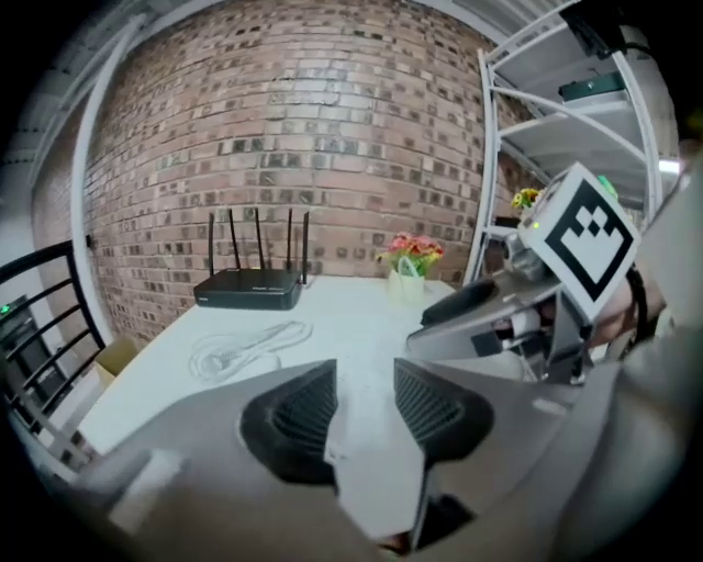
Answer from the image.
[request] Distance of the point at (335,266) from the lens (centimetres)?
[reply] 57.6
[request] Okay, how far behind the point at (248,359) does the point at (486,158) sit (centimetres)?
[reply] 26.4
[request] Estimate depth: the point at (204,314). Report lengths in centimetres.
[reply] 27.8
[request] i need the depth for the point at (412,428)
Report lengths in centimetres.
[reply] 9.1
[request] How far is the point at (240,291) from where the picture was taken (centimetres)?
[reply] 31.2
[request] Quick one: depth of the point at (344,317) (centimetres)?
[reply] 34.6
